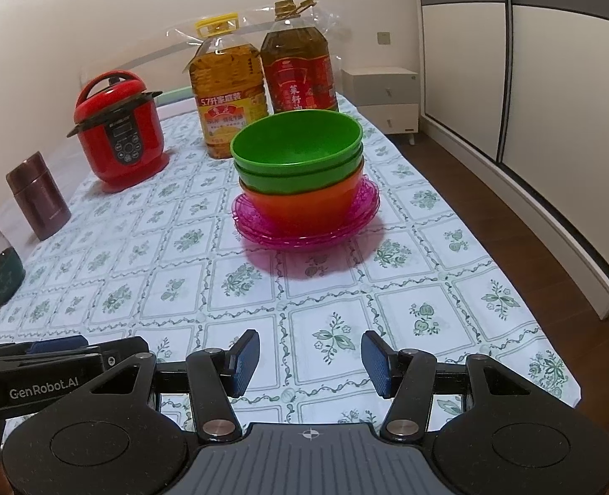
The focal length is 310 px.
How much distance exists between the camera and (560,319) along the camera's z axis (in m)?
0.756

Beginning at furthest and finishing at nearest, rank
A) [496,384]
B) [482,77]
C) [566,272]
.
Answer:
1. [482,77]
2. [566,272]
3. [496,384]

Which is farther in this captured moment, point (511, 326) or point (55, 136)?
point (55, 136)

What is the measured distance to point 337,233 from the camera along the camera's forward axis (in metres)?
0.326

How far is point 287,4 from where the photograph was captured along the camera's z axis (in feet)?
1.755

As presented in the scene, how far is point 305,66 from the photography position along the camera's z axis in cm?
59.3

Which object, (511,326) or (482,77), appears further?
(482,77)

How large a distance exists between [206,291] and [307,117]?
0.253 metres

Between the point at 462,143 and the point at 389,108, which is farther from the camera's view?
the point at 389,108

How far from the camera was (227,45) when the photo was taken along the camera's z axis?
0.576m

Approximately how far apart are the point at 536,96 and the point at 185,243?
4.456 ft

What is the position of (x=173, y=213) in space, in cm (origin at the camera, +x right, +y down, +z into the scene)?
(-22.7, -6.1, 51.1)

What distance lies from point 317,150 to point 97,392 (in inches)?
14.90

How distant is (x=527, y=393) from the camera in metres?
0.059

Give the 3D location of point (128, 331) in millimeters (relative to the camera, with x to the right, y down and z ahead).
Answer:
(-199, 93, 305)

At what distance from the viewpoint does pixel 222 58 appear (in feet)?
1.866

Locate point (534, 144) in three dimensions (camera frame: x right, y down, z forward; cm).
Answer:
(97.1, -44.9, 101.1)

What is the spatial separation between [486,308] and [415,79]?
1.764 m

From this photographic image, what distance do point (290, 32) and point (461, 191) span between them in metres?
1.153

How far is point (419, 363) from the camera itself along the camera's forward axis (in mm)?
82

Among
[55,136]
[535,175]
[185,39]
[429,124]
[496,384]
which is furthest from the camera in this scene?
[429,124]

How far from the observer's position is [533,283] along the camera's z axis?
889 millimetres

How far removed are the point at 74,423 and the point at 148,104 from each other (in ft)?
2.503
